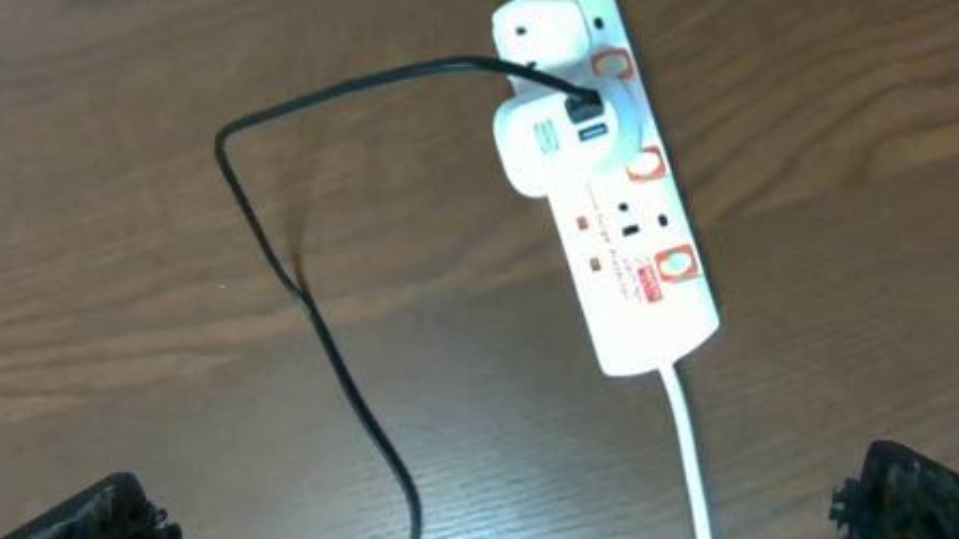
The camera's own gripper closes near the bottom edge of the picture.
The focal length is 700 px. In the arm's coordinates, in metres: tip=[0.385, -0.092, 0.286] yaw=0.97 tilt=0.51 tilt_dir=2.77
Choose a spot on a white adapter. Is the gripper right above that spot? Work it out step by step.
White adapter: at (541, 147)
Spot straight below the gripper: (553, 356)
Gap right in the image ~ -0.004 m
Gap up in the image ~ 0.104 m
Image right, in the arm's axes = (cos(yaw), sin(yaw)) = (cos(0.97), sin(0.97)) = (0.565, 0.825)
Image up, in the arm's axes = (-sin(yaw), cos(yaw)) = (-0.825, 0.565)
Move = gap right * image right + gap up * image up = -0.004 * (0.565, 0.825) + 0.104 * (-0.825, 0.565) = (-0.088, 0.055) m
New position = tip + move = (0.385, -0.092) + (-0.088, 0.055) = (0.297, -0.037) m
Distance to move = sqrt((-0.088)**2 + 0.055**2) = 0.104 m
Lined up (within 0.02 m)? 0.104 >= 0.02, so no
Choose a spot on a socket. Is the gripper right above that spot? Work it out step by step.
Socket: at (608, 177)
Spot straight below the gripper: (553, 356)
Gap right in the image ~ 0.029 m
Gap up in the image ~ 0.095 m
Image right, in the arm's axes = (cos(yaw), sin(yaw)) = (cos(0.97), sin(0.97)) = (0.565, 0.825)
Image up, in the arm's axes = (-sin(yaw), cos(yaw)) = (-0.825, 0.565)
Move = gap right * image right + gap up * image up = 0.029 * (0.565, 0.825) + 0.095 * (-0.825, 0.565) = (-0.062, 0.078) m
New position = tip + move = (0.385, -0.092) + (-0.062, 0.078) = (0.323, -0.014) m
Distance to move = sqrt((-0.062)**2 + 0.078**2) = 0.100 m
Lined up (within 0.02 m)? 0.100 >= 0.02, so no
